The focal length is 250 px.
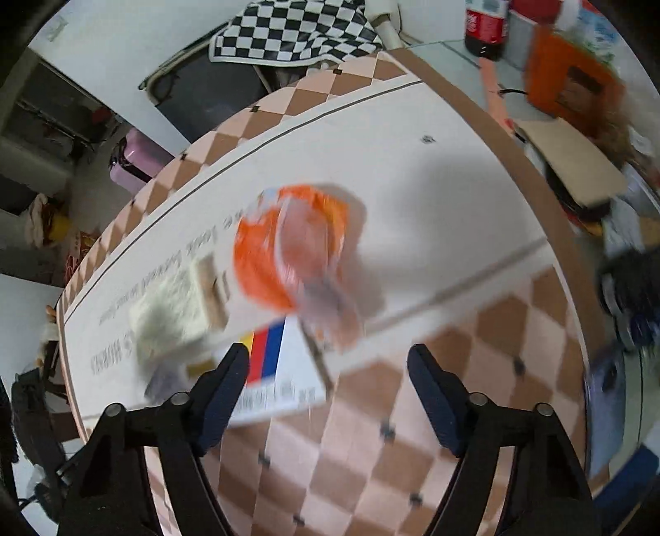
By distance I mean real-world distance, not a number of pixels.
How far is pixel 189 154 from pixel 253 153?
0.394 feet

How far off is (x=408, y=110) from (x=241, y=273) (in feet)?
0.792

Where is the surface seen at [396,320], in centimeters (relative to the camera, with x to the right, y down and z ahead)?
(5.4, 3.2, 19.4)

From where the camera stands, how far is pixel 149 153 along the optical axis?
0.887 meters

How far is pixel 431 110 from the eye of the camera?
217mm

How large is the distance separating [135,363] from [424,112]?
47.1 cm

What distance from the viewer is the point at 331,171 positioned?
0.754ft

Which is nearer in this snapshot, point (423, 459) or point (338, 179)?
point (423, 459)

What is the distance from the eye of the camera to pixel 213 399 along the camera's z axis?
7.2 cm

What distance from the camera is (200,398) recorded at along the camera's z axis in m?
0.071

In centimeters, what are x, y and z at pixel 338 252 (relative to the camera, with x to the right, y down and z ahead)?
(0.7, -2.0, 18.6)

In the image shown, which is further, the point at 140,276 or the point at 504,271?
the point at 140,276

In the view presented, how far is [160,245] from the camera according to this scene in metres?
0.273

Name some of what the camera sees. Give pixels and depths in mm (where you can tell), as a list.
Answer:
- black-and-white checked cloth [293, 29]
- orange wrapper [288, 247]: 166 mm
- orange box [573, 78]
- striped box [276, 379]: 206 mm
- cream packet [173, 317]: 243 mm
- cola bottle [485, 29]

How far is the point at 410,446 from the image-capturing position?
0.564ft

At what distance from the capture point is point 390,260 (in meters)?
0.203

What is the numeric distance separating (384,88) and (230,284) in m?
0.283

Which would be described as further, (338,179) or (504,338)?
(338,179)
